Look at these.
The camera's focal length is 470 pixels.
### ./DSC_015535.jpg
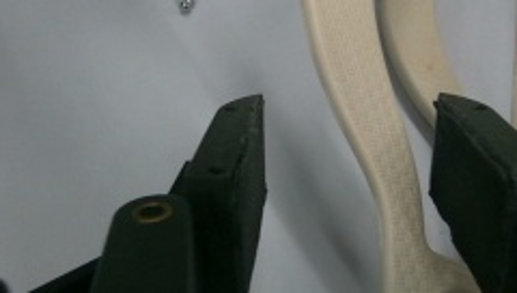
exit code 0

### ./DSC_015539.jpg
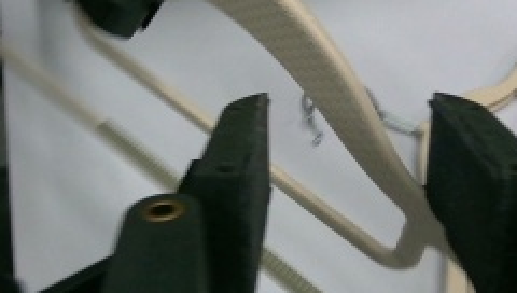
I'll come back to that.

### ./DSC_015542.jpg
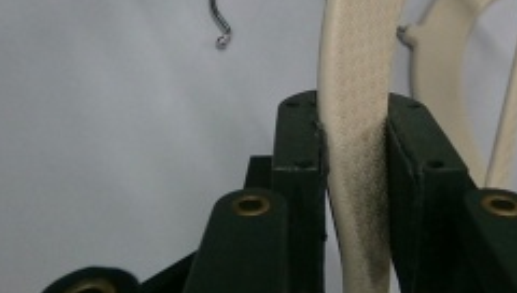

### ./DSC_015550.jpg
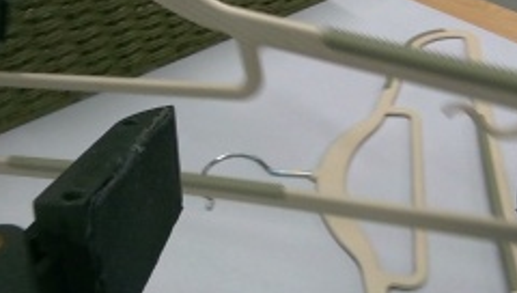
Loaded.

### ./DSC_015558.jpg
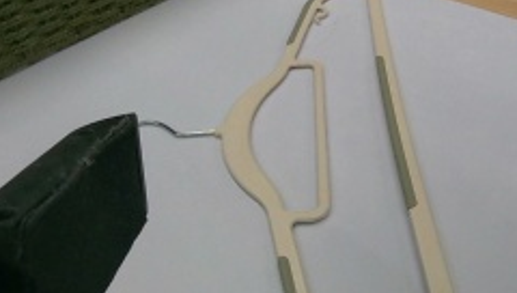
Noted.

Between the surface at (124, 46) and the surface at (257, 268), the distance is 263 millimeters.
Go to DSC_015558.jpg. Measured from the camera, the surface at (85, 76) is 404 millimeters away.
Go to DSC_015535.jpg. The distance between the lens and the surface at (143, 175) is 143 millimeters.
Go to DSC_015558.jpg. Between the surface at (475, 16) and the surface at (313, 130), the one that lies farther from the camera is the surface at (475, 16).
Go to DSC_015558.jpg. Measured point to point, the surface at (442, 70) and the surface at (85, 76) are 292 millimeters apart.
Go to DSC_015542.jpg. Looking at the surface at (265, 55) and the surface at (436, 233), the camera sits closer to the surface at (436, 233).
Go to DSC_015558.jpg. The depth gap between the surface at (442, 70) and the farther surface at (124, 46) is 83 millimeters.
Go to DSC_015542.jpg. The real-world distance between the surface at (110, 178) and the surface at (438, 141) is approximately 102 millimeters.
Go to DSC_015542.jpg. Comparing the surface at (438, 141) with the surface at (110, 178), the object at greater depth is the surface at (110, 178).
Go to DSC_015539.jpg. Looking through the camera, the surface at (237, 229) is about 77 millimeters away.
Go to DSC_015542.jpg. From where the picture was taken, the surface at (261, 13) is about 177 millimeters away.
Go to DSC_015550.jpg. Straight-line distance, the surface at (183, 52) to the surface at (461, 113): 257 millimeters.
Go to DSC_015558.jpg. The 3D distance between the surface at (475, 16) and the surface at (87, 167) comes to 404 millimeters.
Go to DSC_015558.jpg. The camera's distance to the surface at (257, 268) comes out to 254 millimeters.
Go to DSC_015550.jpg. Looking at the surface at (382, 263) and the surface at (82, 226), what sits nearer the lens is the surface at (82, 226).
